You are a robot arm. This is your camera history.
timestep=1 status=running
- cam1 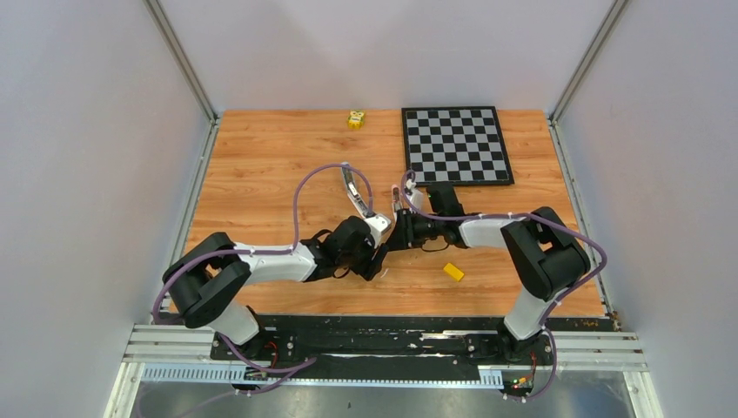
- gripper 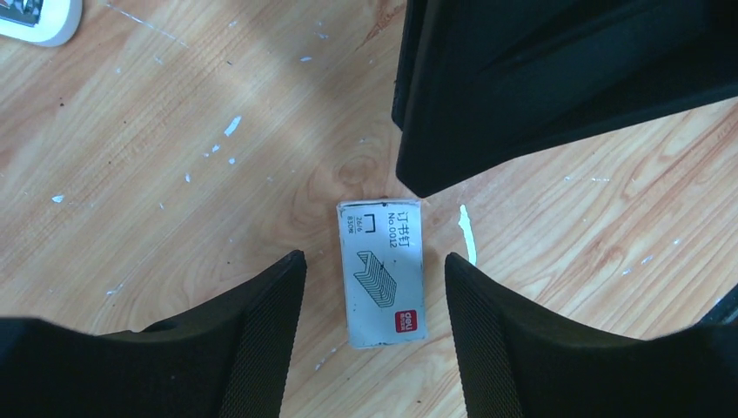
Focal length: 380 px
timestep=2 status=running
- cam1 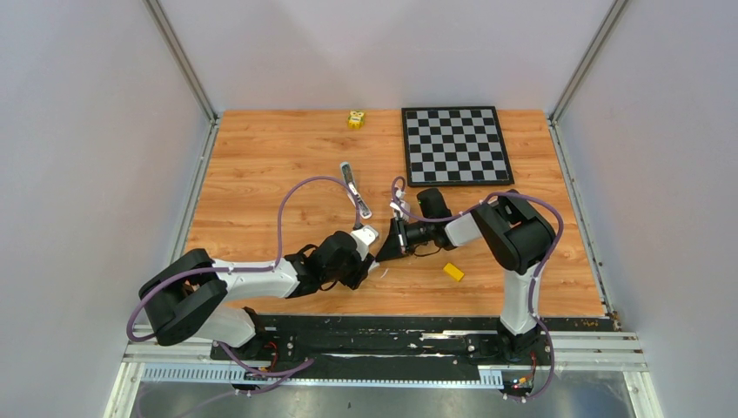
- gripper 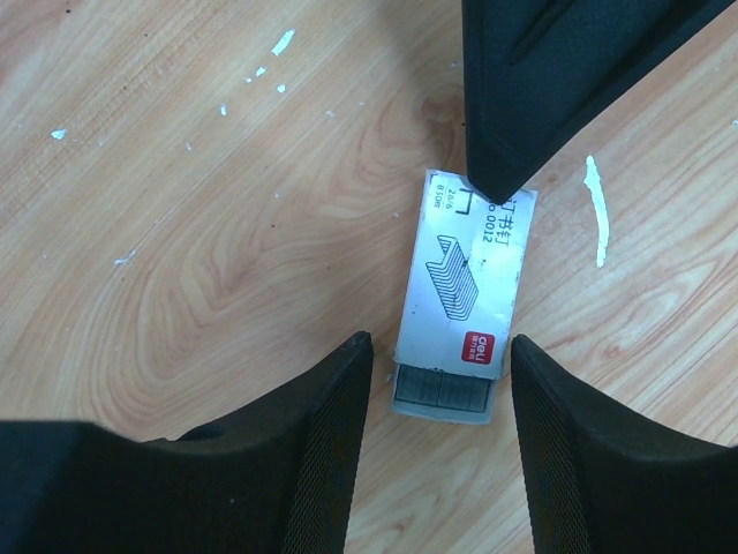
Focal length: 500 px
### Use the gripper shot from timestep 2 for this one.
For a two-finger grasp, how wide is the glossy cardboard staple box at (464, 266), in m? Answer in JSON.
{"estimate_m": 0.030}

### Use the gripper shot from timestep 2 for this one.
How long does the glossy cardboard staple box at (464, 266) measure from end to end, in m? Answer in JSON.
{"estimate_m": 0.064}

